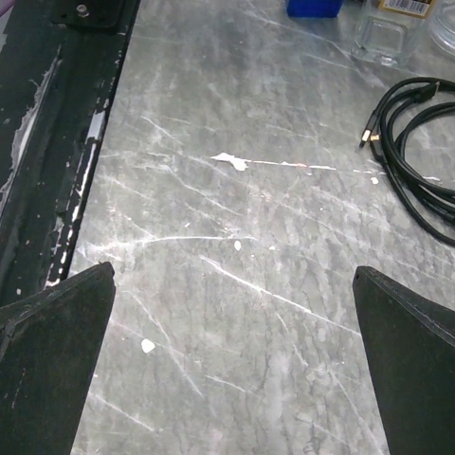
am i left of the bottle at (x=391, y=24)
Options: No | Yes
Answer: Yes
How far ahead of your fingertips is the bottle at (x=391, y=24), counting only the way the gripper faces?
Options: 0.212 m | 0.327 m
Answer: 0.327 m
